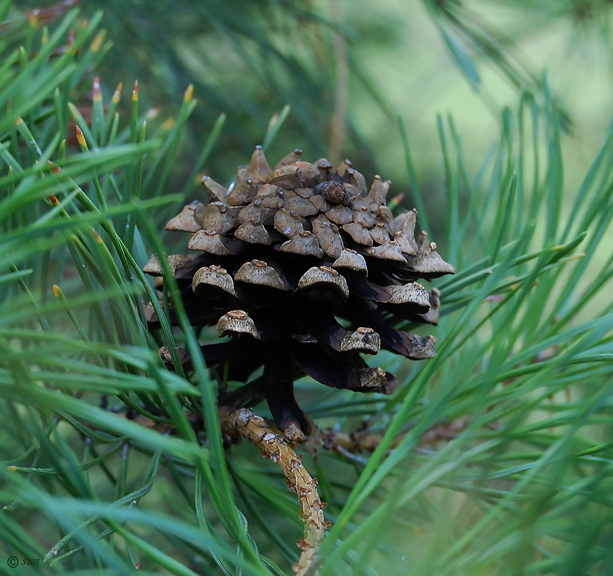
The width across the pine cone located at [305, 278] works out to 4.6 centimetres.
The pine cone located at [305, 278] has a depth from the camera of 12.6 centimetres.
